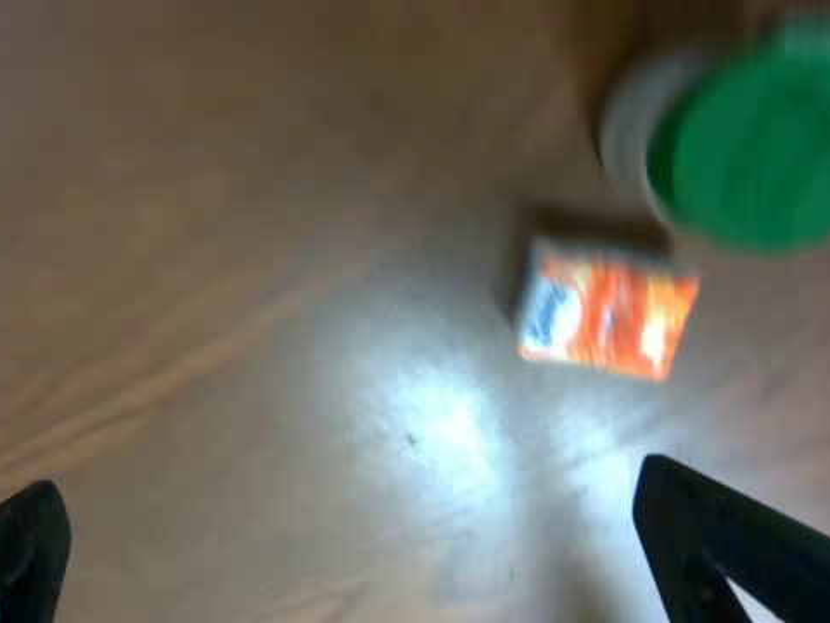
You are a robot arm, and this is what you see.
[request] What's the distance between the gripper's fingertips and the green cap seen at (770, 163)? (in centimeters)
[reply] 18.5 cm
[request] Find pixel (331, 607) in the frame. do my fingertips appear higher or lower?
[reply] higher
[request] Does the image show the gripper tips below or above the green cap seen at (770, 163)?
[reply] below
